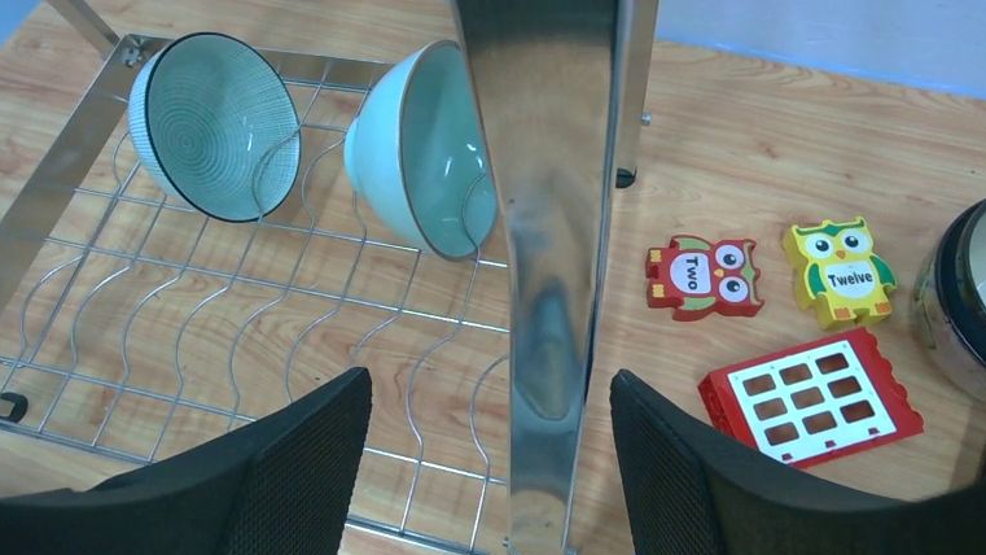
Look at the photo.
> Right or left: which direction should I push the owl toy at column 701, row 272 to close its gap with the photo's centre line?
Left.
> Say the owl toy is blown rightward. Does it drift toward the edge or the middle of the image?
The edge.
